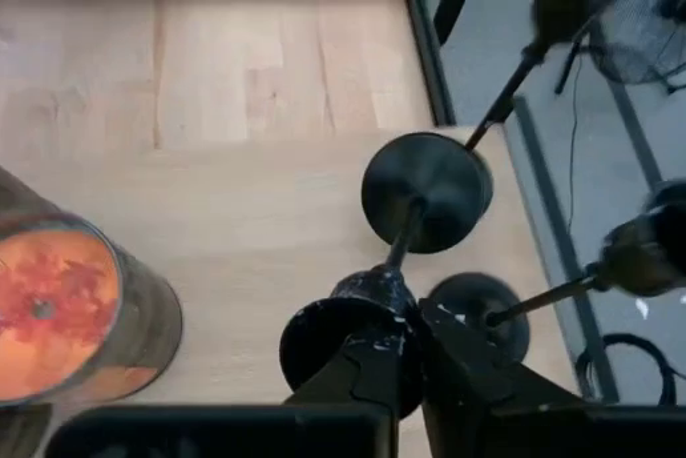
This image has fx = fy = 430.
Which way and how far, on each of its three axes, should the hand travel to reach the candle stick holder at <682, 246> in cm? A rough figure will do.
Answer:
8 right; 1 up; 2 forward
